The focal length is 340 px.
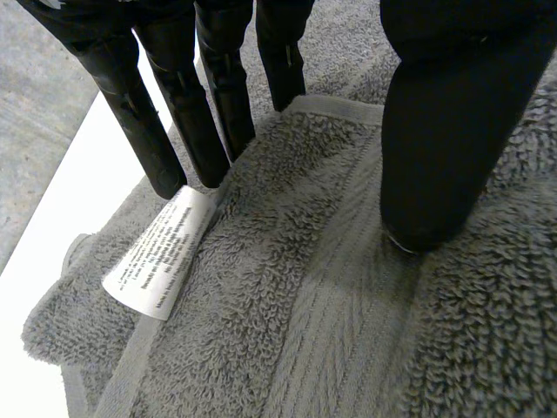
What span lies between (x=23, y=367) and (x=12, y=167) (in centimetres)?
29.4

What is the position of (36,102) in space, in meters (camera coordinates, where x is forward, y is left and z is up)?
(0.468, 0.336, 0.152)

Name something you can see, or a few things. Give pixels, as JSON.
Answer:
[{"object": "label", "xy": [162, 253]}]

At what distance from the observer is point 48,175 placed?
0.482 meters

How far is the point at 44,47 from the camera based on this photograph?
1.551 feet

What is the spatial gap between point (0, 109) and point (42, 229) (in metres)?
0.175

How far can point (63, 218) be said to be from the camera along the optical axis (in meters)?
0.380

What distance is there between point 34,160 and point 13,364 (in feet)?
0.953

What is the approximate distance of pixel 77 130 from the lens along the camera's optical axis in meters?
0.506

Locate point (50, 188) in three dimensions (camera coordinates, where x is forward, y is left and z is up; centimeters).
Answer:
(47.1, 31.9, 3.3)

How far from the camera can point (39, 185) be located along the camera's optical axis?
475 mm

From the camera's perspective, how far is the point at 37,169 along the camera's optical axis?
0.473 meters

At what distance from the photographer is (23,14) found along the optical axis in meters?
0.455

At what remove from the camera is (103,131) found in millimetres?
429
